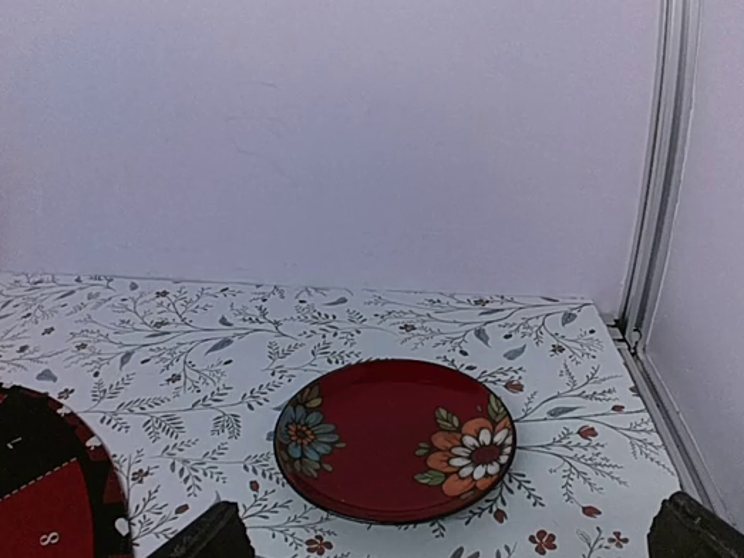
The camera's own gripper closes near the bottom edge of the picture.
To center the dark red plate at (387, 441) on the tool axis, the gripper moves 39mm left and 141mm down.
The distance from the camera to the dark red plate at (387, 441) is 311mm.
